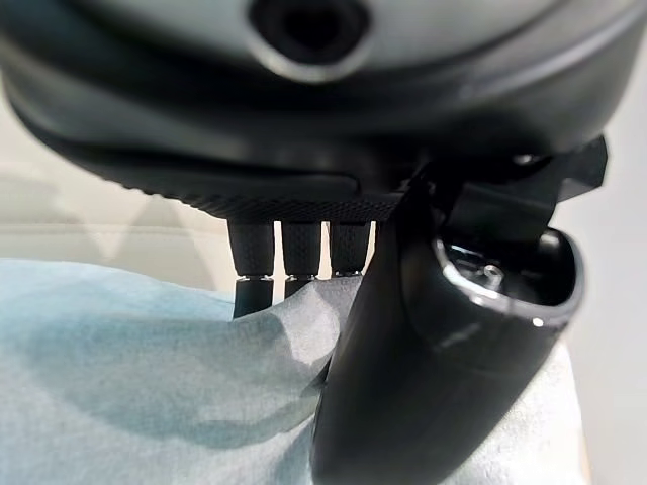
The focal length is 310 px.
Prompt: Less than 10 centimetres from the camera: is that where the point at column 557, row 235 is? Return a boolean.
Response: True

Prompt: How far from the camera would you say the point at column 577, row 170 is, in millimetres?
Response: 68 millimetres

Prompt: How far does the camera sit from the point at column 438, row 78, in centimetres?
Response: 5.0 centimetres

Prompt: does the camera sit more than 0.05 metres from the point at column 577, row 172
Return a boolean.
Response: True

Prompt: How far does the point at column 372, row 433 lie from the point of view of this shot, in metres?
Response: 0.090 metres

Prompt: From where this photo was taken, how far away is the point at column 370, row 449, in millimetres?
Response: 95 millimetres

